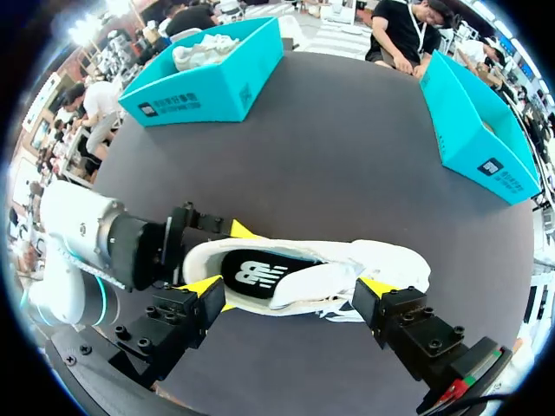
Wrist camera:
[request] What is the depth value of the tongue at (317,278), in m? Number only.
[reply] 0.140
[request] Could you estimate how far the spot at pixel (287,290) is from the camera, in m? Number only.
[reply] 0.132
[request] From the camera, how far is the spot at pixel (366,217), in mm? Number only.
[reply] 254
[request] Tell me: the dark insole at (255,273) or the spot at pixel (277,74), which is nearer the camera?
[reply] dark insole at (255,273)
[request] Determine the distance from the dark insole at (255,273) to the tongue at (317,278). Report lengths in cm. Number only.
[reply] 9.6
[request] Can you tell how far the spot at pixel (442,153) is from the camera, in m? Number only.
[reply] 0.259
